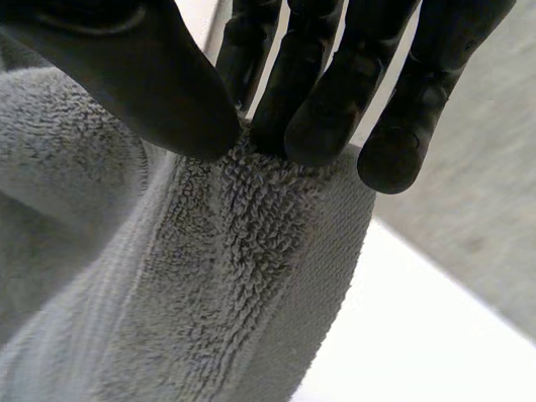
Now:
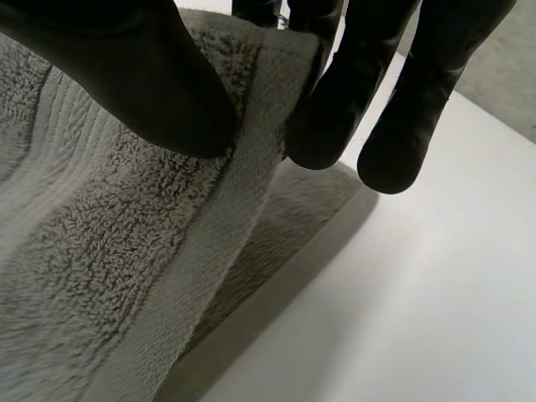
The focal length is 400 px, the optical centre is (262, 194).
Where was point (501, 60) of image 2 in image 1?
[529, 288]
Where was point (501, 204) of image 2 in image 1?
out of view
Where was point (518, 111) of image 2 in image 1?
out of view
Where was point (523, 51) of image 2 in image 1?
out of view
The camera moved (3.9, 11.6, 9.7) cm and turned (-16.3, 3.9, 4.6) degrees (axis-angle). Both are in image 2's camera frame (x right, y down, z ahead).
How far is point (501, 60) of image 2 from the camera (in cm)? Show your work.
In image 1: (529, 288)
Lens distortion: small
Without the rotation = (529, 288) rotated by (16.3, -3.9, -4.6) degrees = (489, 152)
Disparity in y = 152 − 60 = 92 px
Pixels from centre = 152 − 194 = -42 px
Depth = (focal length × move down − pixels from centre × move ahead) ÷ disparity = (400 × 11.6 − (-42) × 9.7) ÷ 92 = (4640 − (-407.4)) ÷ 92 = 5047.4 ÷ 92 = 54.9 cm
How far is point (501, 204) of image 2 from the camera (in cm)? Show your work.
In image 1: out of view, so can't triangulate
Estimated depth ≈ 40.8 cm
